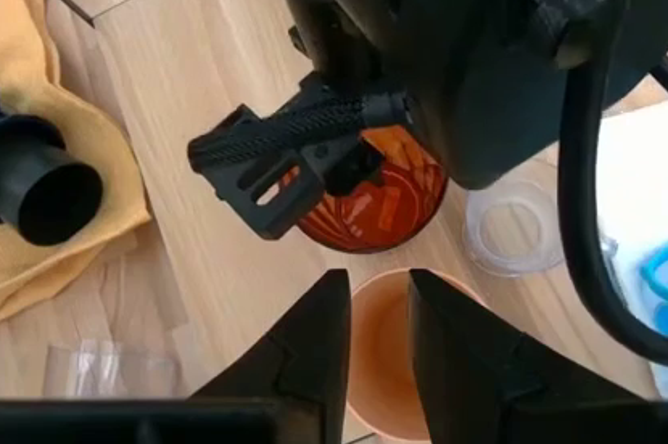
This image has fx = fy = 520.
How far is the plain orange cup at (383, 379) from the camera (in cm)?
22.6
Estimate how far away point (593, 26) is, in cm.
9.0
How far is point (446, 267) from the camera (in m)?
0.359
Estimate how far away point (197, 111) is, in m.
0.420
